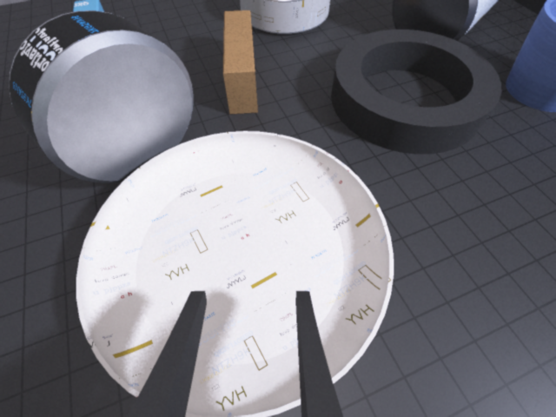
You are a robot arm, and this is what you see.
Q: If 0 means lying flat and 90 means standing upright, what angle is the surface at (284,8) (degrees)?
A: 90
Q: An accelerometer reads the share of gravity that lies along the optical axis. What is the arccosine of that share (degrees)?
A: 33
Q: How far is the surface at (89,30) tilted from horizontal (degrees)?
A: 6
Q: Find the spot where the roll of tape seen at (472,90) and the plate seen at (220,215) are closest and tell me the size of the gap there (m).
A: 0.04
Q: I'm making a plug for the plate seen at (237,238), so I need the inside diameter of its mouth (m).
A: 0.15
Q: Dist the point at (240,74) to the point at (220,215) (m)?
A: 0.10
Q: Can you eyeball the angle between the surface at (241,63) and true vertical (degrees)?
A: 90
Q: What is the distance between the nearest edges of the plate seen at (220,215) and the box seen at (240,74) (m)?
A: 0.04
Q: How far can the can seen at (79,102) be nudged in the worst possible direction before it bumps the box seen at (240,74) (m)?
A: 0.03
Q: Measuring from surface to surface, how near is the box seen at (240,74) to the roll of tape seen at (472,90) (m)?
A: 0.06
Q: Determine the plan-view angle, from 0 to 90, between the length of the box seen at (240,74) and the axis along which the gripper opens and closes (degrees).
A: 85
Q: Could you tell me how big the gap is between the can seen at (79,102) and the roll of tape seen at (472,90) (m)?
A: 0.10
